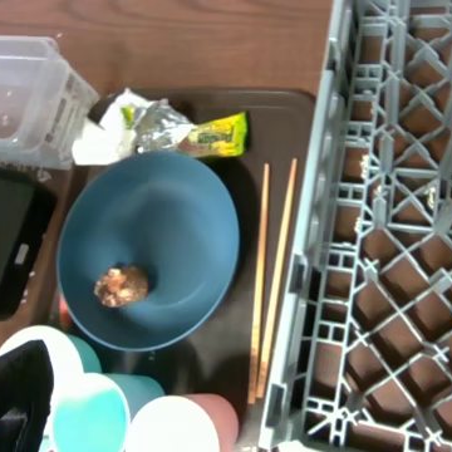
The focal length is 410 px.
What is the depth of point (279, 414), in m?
0.296
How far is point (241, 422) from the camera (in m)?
0.382
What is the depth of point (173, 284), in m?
0.434
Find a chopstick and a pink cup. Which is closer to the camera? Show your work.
Chopstick: at (264, 196), depth ≈ 43.1 cm
Pink cup: at (200, 413), depth ≈ 31.2 cm
Depths: 31.2 < 43.1
Closer to the camera: pink cup
